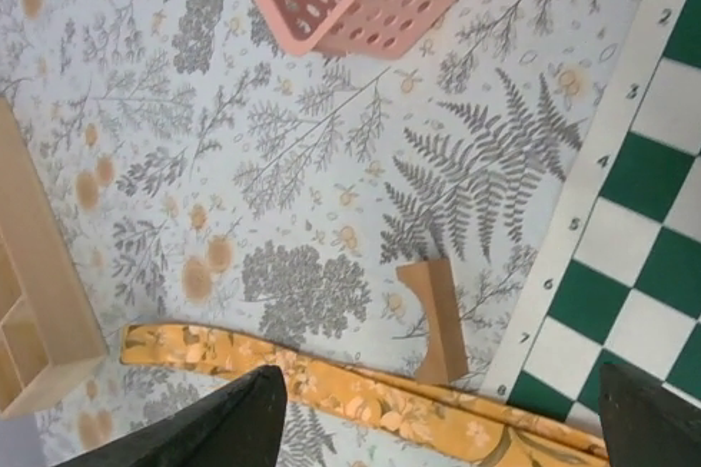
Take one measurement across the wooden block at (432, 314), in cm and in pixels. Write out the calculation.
Real span: about 7.4 cm
Edges: (423, 262), (444, 382)
Apparent span = sqrt((444 - 423)^2 + (382 - 262)^2) = 122 px
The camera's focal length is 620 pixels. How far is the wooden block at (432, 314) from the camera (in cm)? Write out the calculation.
Distance = focal length * real span / apparent span = 620 * 7.4 / 122 = 37.6 cm
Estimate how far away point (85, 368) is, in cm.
63.4
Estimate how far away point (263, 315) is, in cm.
49.4
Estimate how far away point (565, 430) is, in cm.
35.4
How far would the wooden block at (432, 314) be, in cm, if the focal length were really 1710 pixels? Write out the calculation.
Distance = focal length * real span / apparent span = 1710 * 7.4 / 122 = 103.7 cm
